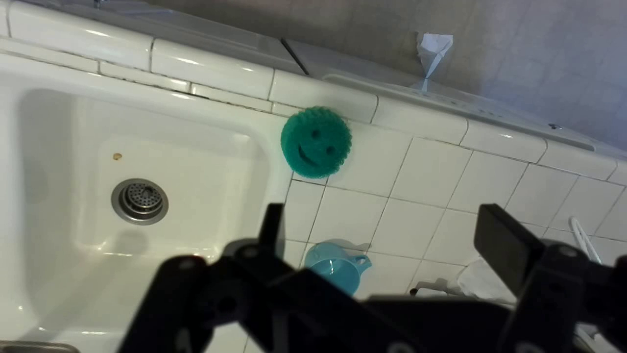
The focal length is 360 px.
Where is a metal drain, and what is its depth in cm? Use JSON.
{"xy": [138, 196], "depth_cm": 75.1}
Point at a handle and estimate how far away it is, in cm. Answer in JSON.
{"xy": [362, 263], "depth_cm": 57.8}
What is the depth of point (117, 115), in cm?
66.6
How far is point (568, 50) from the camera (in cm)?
136.1
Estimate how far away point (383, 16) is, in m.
1.162
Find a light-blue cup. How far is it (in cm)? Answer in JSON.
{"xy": [340, 267], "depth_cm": 59.3}
